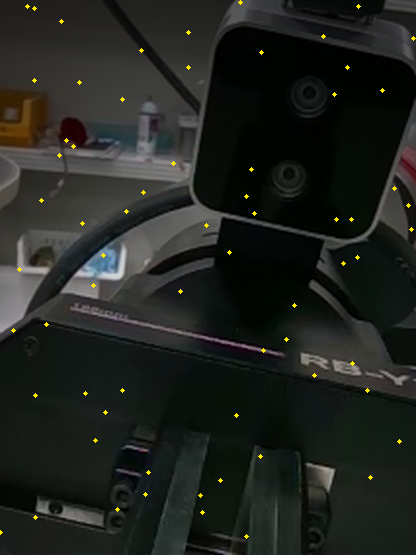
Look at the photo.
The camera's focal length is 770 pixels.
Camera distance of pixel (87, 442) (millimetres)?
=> 169 millimeters.
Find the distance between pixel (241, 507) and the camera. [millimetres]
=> 163 millimeters.
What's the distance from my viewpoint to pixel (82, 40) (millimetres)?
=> 2813 millimeters.
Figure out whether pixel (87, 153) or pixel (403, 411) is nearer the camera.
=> Pixel (403, 411).
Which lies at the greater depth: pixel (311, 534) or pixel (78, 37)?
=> Pixel (78, 37).
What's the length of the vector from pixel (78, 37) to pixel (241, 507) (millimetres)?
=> 2826 millimeters.
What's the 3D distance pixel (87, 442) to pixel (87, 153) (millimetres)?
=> 2481 millimeters.
